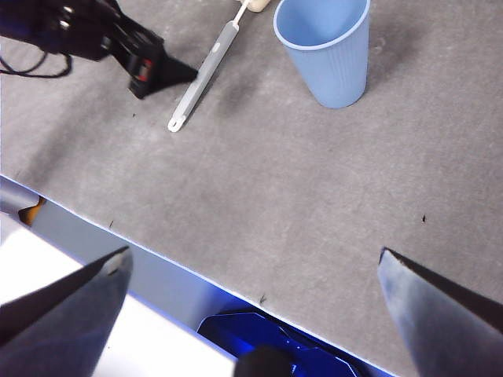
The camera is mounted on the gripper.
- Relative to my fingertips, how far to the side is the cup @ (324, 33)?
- right by 2.7 inches
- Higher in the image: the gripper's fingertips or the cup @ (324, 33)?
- the cup @ (324, 33)
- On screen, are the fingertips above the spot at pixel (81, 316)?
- yes
